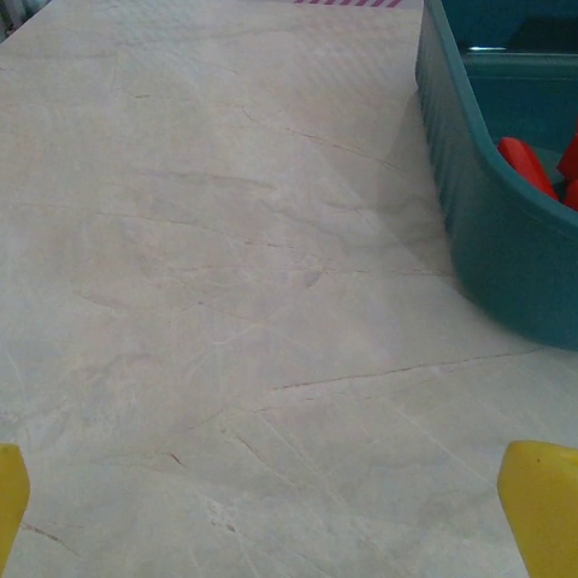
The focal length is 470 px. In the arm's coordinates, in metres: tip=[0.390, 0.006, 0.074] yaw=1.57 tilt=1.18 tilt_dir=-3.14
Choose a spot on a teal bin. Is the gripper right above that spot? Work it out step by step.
Teal bin: pixel (507, 66)
Going straight down, the gripper lands at: (261, 542)
Gap right in the picture ≈ 0.154 m
Gap up in the picture ≈ 0.259 m
Picture right, in the arm's axes = (cos(yaw), sin(yaw)) = (cos(1.57), sin(1.57)) = (0.001, 1.000)
Picture up, in the arm's axes = (-sin(yaw), cos(yaw)) = (-1.000, 0.001)
Move = gap right × picture right + gap up × picture up = 0.154 × (0.001, 1.000) + 0.259 × (-1.000, 0.001) = (-0.259, 0.154) m
Goal = tip + move = (0.390, 0.006) + (-0.259, 0.154) = (0.131, 0.160) m
Distance to move = √((-0.259)² + 0.154²) = 0.301 m
Lined up (within 0.02 m)? 0.301 ≥ 0.02, so no
